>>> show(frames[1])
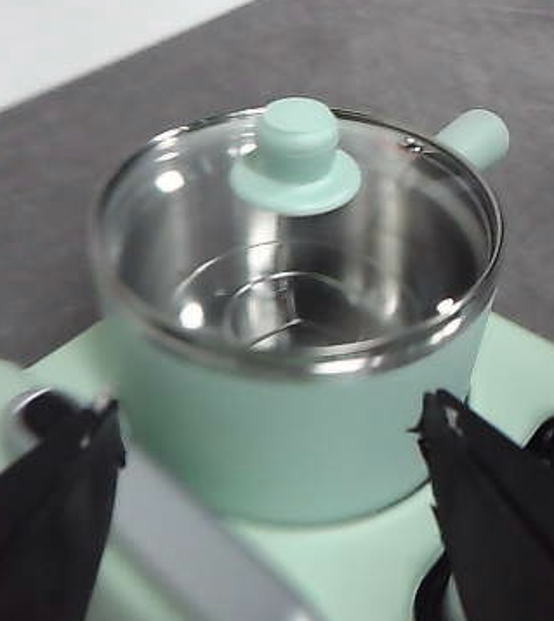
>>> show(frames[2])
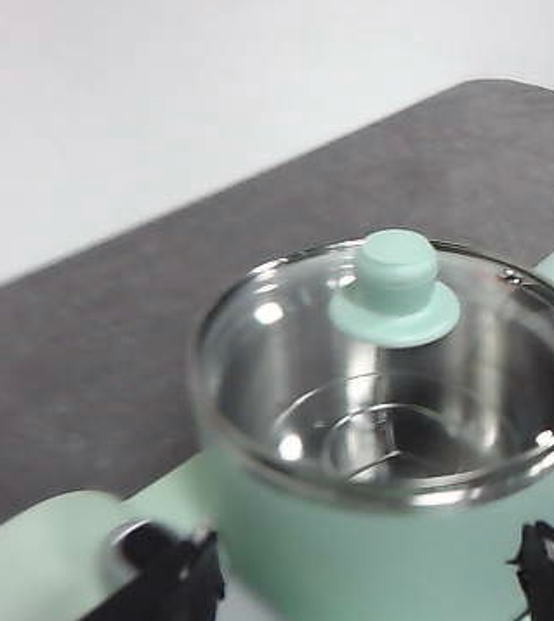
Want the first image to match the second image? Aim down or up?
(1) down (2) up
2
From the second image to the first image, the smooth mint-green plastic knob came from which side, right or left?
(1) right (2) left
1
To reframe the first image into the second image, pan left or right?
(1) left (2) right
1
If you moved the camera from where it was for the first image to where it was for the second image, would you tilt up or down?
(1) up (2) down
1
